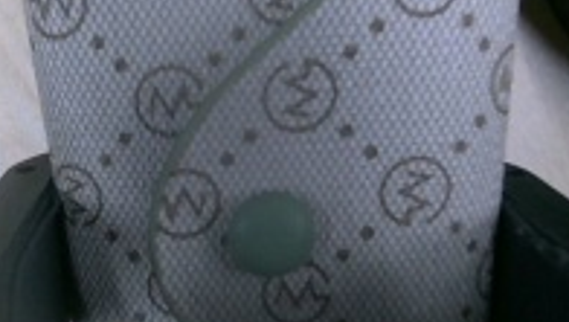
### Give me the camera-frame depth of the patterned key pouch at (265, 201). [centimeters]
About 7.4 centimeters.

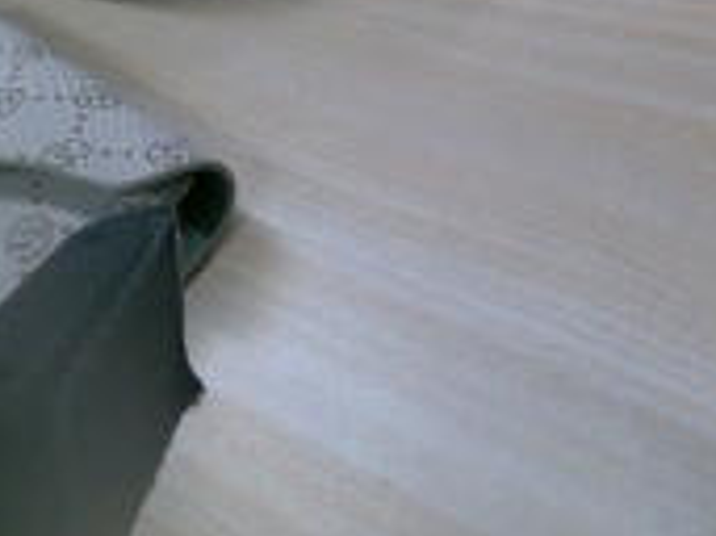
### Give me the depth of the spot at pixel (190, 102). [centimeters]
About 19.6 centimeters.

